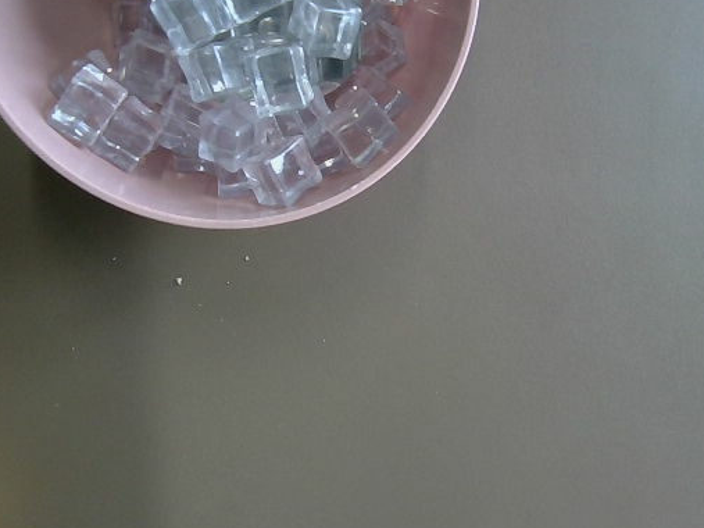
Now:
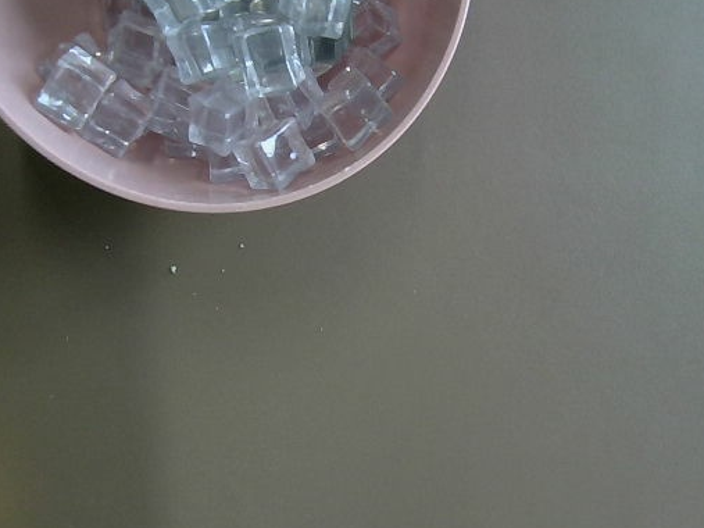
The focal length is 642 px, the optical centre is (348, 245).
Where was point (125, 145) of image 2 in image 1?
[136, 160]
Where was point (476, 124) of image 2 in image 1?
[479, 141]
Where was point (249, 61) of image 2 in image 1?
[259, 81]
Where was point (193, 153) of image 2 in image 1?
[201, 168]
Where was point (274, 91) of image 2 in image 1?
[283, 110]
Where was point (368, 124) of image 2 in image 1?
[375, 142]
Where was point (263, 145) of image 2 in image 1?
[271, 162]
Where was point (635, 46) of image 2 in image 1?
[634, 66]
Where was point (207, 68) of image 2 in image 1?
[218, 87]
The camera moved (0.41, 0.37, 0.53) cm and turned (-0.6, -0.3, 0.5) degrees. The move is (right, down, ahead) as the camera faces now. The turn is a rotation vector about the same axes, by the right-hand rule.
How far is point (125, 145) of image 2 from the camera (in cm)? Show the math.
Same point in image 1: (136, 160)
Lens distortion: small
Without the rotation = (136, 160) rotated by (0.6, 0.3, -0.5) degrees = (139, 155)
Shift in x = 139 - 125 = 14 px
Pixels from centre = 139 - 348 = -209 px
Depth = (focal length · move right - pixels from centre · move ahead) / shift = (642 · 0.41 - (-209) · 0.53) / 14 = (263.22 - (-110.77)) / 14 = 373.99 / 14 = 26.7 cm
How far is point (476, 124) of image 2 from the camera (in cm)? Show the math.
Same point in image 1: (479, 141)
Lens distortion: small
Without the rotation = (479, 141) rotated by (0.6, 0.3, -0.5) degrees = (482, 133)
Shift in y = 133 - 124 = 9 px, too small to triangulate
Depth ≈ 35.1 cm
